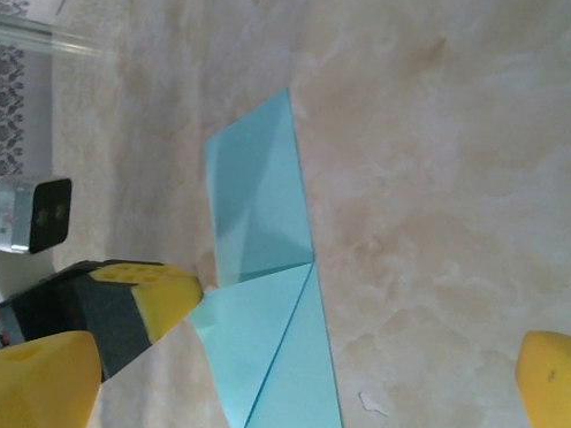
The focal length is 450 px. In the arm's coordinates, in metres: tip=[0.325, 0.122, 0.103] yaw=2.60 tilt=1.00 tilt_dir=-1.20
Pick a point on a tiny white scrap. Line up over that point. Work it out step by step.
Tiny white scrap: pixel (370, 403)
Spot straight below the gripper: (522, 304)
Offset right in the image ≈ -0.070 m
Offset up in the image ≈ -0.052 m
Image right, in the arm's axes = (cos(yaw), sin(yaw)) = (cos(2.60), sin(2.60)) = (-0.857, 0.516)
Image up, in the arm's axes = (-sin(yaw), cos(yaw)) = (-0.516, -0.857)
Move = offset right × image right + offset up × image up = -0.070 × (-0.857, 0.516) + (-0.052) × (-0.516, -0.857) = (0.087, 0.008) m
New position = tip + move = (0.325, 0.122) + (0.087, 0.008) = (0.412, 0.130) m
Length of the move = √(0.087² + 0.008²) = 0.087 m
Already lined up (within 0.02 m)? 0.087 ≥ 0.02, so no
